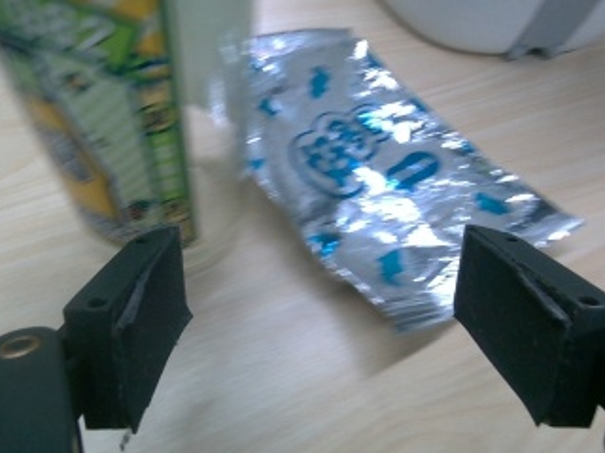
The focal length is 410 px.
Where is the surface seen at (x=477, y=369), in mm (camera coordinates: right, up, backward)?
(62, -51, -150)

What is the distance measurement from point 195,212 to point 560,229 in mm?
151

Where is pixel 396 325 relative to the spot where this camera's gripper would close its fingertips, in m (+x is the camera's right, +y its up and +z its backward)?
(0.025, -0.023, -0.014)

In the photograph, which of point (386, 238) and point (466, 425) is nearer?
point (466, 425)

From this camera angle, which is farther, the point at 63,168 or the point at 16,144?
the point at 16,144

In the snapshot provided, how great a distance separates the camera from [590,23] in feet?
0.82

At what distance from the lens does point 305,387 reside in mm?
136

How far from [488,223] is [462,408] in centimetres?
7.7

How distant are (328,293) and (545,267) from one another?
8.6cm

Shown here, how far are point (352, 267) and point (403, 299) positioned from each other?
0.02 metres

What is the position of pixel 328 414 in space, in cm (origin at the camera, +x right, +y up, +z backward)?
(0.8, -6.1, -13.3)

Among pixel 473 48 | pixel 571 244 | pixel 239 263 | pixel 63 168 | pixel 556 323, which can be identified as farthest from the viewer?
pixel 473 48

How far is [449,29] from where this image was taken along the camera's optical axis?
0.26 metres

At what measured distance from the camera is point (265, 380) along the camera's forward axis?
0.444 feet

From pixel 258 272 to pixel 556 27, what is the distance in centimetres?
24.1

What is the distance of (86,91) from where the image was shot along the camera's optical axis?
0.08 metres

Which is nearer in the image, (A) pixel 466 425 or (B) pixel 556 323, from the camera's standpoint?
(B) pixel 556 323

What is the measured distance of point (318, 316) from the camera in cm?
15.1

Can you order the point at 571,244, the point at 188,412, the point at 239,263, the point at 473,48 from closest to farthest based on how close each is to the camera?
the point at 188,412
the point at 239,263
the point at 571,244
the point at 473,48

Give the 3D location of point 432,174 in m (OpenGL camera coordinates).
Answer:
(0.059, 0.024, -0.191)

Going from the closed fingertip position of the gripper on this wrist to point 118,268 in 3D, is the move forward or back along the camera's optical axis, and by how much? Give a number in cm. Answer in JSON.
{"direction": "back", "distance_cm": 3.9}

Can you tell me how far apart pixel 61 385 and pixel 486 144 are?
8.74 inches

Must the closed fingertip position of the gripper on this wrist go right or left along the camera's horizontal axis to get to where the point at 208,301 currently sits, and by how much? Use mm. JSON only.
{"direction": "left", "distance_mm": 38}

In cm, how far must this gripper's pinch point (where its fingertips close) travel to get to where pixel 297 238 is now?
5.5

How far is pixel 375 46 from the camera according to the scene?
25.8cm

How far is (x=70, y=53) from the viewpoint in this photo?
0.243ft

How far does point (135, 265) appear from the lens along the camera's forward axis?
0.08 meters
